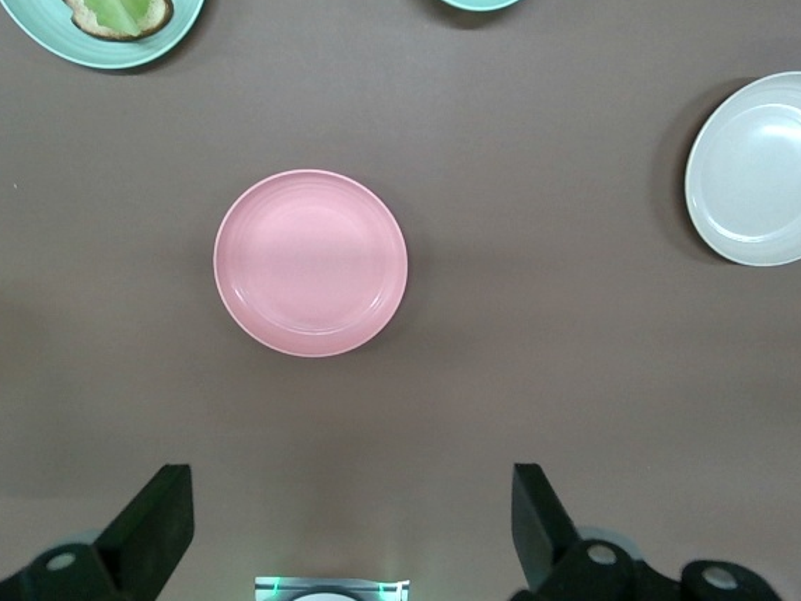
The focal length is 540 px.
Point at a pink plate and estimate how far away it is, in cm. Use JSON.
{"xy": [310, 261], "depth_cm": 57.6}
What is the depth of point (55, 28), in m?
0.503
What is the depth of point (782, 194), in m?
0.570
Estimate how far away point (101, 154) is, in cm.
54.4
